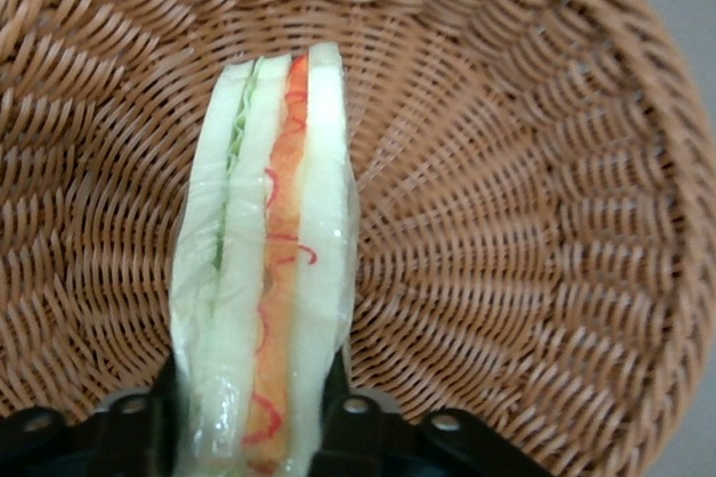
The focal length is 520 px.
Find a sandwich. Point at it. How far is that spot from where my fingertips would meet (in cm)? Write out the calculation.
Where the fingertips would meet: pixel (260, 364), depth ≈ 16.3 cm
Sandwich: pixel (269, 274), depth ≈ 13.9 cm
Forward = object depth − fingertip depth = 13.9 − 16.3 = -2.4 cm
Right of the fingertips ≈ 0.4 cm
Down from the fingertips ≈ -3.2 cm
Distance = √(forward² + right² + down²) = √((-2.4)² + 0.4² + (-3.2)²) = 4.0 cm
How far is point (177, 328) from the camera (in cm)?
13.6
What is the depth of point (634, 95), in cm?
17.5
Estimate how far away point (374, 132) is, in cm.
21.5
